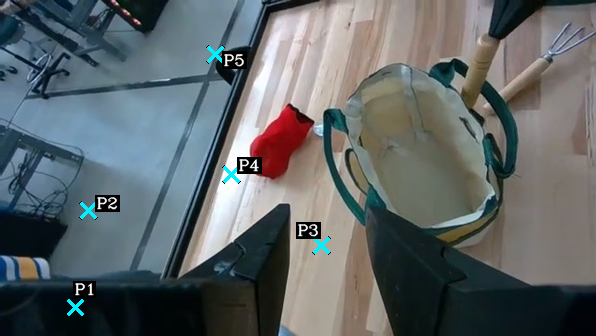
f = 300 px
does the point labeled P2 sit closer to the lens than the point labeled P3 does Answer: No.
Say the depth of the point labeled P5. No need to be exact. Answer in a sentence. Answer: The camera is 2.4 m from the point labeled P5.
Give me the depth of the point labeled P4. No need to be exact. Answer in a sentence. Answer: The camera is 0.6 m from the point labeled P4.
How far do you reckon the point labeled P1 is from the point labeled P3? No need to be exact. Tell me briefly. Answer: Straight line: 0.4 m.
